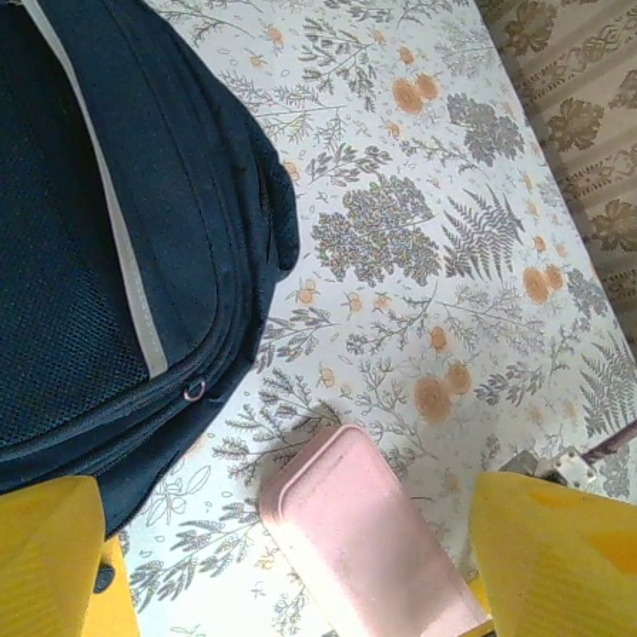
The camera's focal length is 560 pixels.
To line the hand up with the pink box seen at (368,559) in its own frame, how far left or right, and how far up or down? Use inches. 2.1 in right, then 8.8 in down
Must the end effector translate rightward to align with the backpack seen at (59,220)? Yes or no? no
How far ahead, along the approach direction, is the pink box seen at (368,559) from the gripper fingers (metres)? approx. 0.167 m
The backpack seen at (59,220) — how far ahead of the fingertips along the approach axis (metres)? approx. 0.149 m
